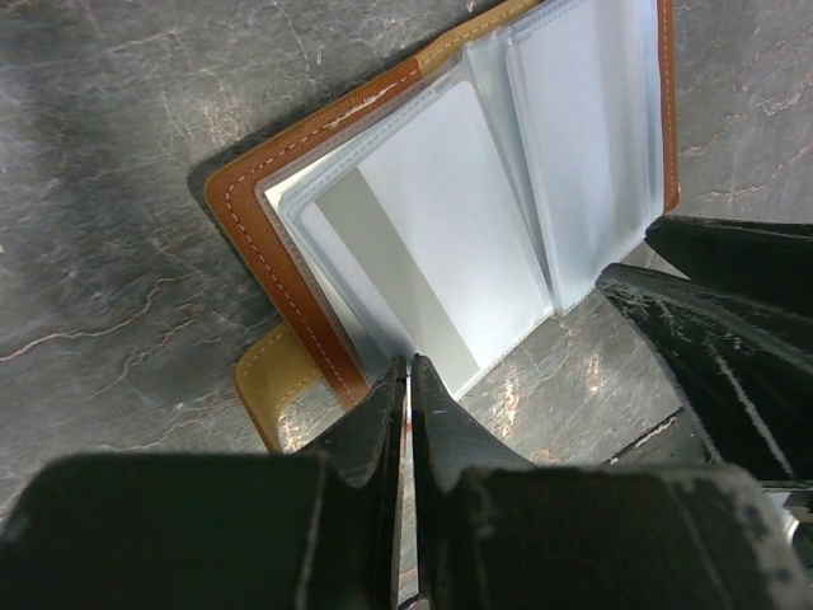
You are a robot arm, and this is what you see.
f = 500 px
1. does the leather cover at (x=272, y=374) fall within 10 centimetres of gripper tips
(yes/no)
Yes.
